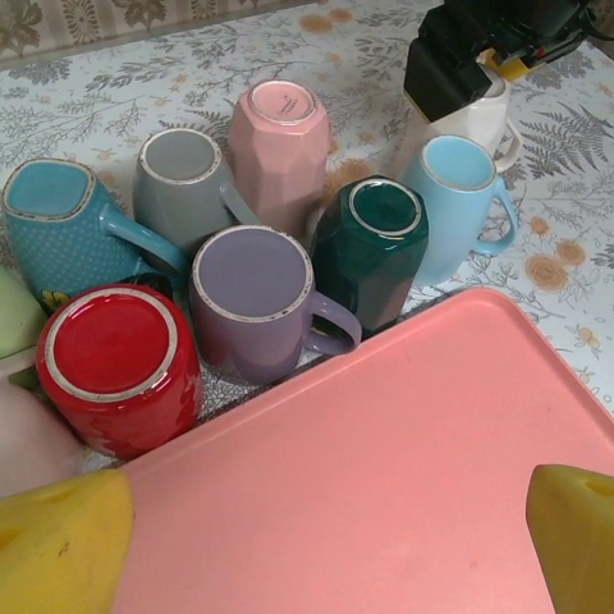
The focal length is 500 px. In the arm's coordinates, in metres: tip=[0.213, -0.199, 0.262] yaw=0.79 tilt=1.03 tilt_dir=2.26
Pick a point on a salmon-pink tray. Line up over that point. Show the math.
Salmon-pink tray: pixel (360, 489)
Where the gripper would land: (267, 581)
Error right in the image: about 0.060 m
Error up in the image: about 0.055 m
Image right, in the arm's axes = (cos(yaw), sin(yaw)) = (cos(0.79), sin(0.79)) = (0.704, 0.710)
Image up, in the arm's axes = (-sin(yaw), cos(yaw)) = (-0.710, 0.704)
Move = error right * image right + error up * image up = 0.060 * (0.704, 0.710) + 0.055 * (-0.710, 0.704) = (0.003, 0.081) m
Goal = tip + move = (0.213, -0.199) + (0.003, 0.081) = (0.216, -0.118) m
Distance to move = sqrt(0.003^2 + 0.081^2) = 0.081 m
Lined up to begin with (within 0.02 m)? 0.081 >= 0.02, so no
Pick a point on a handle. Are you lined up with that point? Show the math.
Handle: pixel (488, 248)
Where the gripper would land: (267, 581)
Error right in the image: about 0.180 m
Error up in the image: about 0.254 m
Image right, in the arm's axes = (cos(yaw), sin(yaw)) = (cos(0.79), sin(0.79)) = (0.704, 0.710)
Image up, in the arm's axes = (-sin(yaw), cos(yaw)) = (-0.710, 0.704)
Move = error right * image right + error up * image up = 0.180 * (0.704, 0.710) + 0.254 * (-0.710, 0.704) = (-0.054, 0.307) m
Goal = tip + move = (0.213, -0.199) + (-0.054, 0.307) = (0.159, 0.108) m
Distance to move = sqrt((-0.054)^2 + 0.307^2) = 0.312 m
Lined up (within 0.02 m)? 0.312 >= 0.02, so no
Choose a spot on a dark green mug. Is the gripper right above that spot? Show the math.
Dark green mug: pixel (369, 246)
Where the gripper would land: (267, 581)
Error right in the image: about 0.050 m
Error up in the image: about 0.174 m
Image right, in the arm's axes = (cos(yaw), sin(yaw)) = (cos(0.79), sin(0.79)) = (0.704, 0.710)
Image up, in the arm's axes = (-sin(yaw), cos(yaw)) = (-0.710, 0.704)
Move = error right * image right + error up * image up = 0.050 * (0.704, 0.710) + 0.174 * (-0.710, 0.704) = (-0.088, 0.158) m
Goal = tip + move = (0.213, -0.199) + (-0.088, 0.158) = (0.125, -0.041) m
Distance to move = sqrt((-0.088)^2 + 0.158^2) = 0.181 m
Lined up (within 0.02 m)? 0.181 >= 0.02, so no
